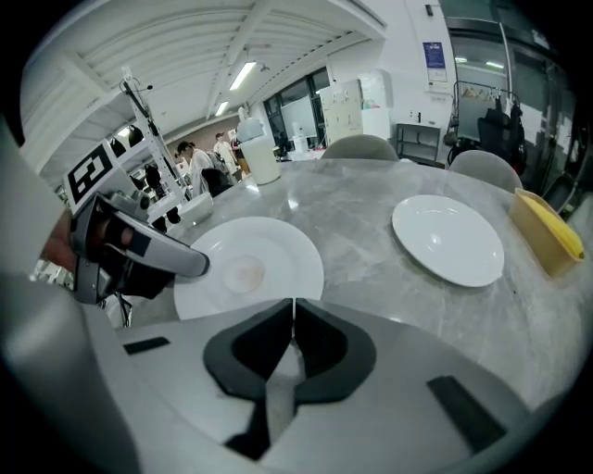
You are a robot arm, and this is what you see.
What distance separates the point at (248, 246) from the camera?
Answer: That's 162mm.
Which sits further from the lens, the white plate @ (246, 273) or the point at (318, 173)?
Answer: The point at (318, 173) is the more distant one.
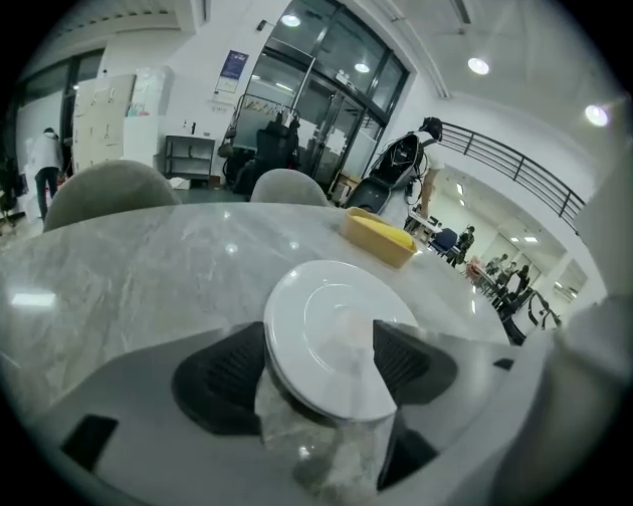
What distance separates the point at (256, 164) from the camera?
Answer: That's 1688mm.
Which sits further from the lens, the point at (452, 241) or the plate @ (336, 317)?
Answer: The point at (452, 241) is the more distant one.
